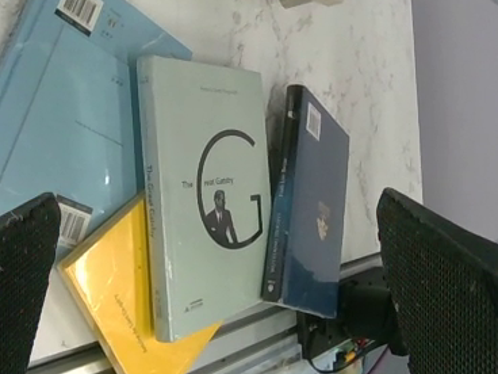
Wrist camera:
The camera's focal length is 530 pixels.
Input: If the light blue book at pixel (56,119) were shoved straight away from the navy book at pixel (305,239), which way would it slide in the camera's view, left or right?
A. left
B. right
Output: A
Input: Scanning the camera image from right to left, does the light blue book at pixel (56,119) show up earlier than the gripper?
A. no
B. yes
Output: A
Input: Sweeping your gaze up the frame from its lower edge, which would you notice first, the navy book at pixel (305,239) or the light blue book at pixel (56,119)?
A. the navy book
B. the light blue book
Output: A
